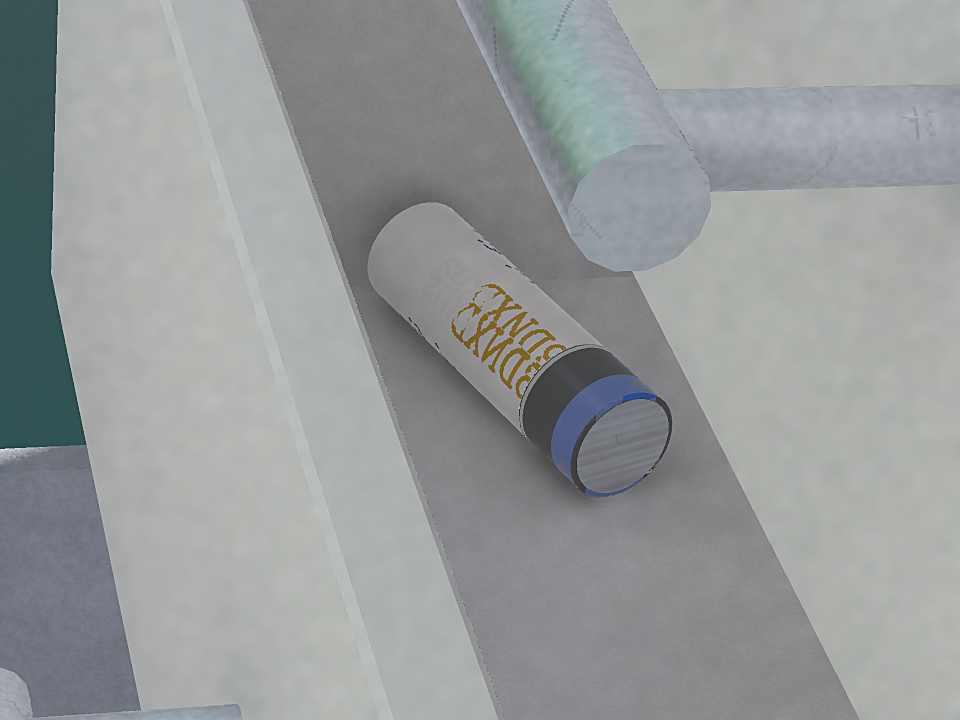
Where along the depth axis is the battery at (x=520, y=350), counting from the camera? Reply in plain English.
0.521 metres.
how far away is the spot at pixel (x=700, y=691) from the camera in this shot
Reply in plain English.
0.475 metres from the camera.
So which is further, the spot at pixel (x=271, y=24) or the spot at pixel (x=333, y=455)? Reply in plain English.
It would be the spot at pixel (x=271, y=24).
